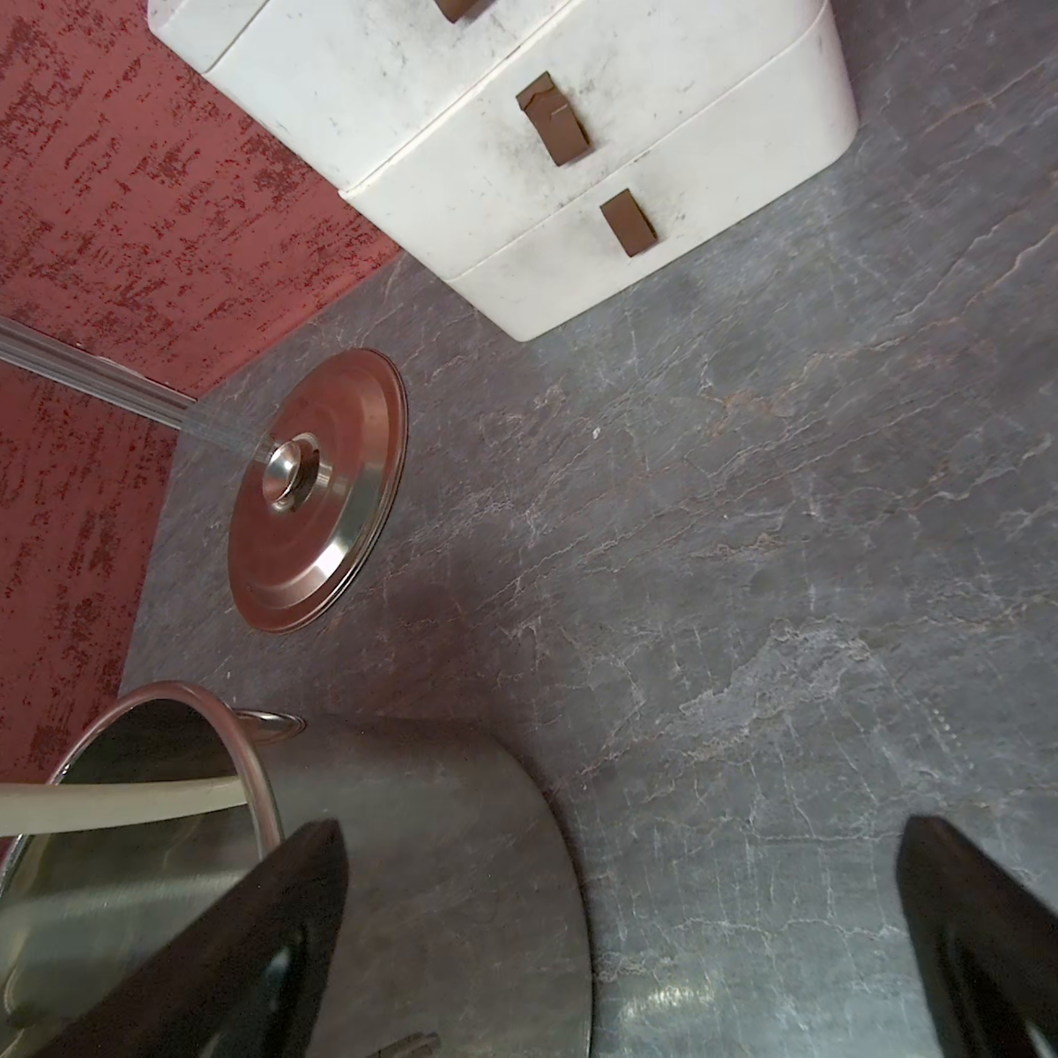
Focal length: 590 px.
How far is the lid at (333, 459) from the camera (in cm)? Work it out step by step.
Actual size ≈ 26.1 cm
Opposite edges: (251, 624), (385, 357)
Size in the image = √((385 - 251)² + (624 - 357)²) = 299 px
Distance from the camera = focal length × actual size / size in the image = 590 × 26.1 / 299 = 51.5 cm
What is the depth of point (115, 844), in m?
0.320
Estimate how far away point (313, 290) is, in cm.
68.4
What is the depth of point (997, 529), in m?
0.255
